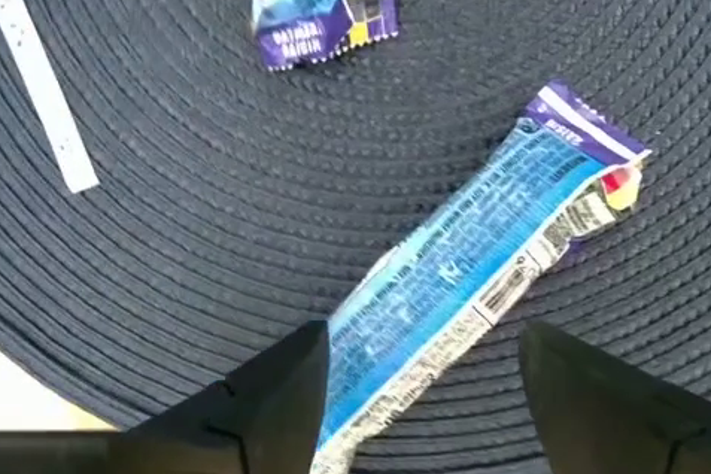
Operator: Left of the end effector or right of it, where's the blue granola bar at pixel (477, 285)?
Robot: Right.
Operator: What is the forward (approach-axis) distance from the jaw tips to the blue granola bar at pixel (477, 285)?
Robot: 1.7 cm.
